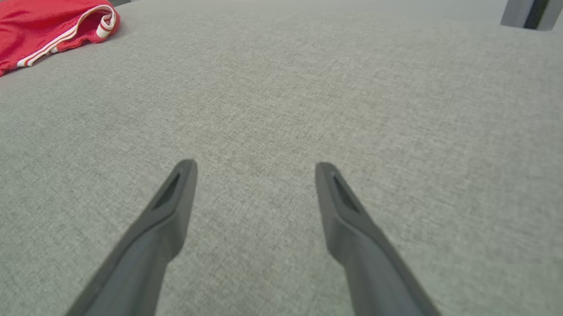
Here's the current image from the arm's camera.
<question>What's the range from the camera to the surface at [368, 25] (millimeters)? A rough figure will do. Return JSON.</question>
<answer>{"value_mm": 280}</answer>
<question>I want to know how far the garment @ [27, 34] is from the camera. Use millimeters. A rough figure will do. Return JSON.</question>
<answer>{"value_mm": 334}</answer>
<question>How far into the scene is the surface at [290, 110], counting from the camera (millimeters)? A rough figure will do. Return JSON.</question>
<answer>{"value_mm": 189}</answer>
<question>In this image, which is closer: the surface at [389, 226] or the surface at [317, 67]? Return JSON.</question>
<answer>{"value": "surface at [389, 226]"}</answer>
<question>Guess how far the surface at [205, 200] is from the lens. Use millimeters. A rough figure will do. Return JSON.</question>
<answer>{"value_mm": 145}</answer>
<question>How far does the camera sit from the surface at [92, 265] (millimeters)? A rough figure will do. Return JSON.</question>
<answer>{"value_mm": 128}</answer>
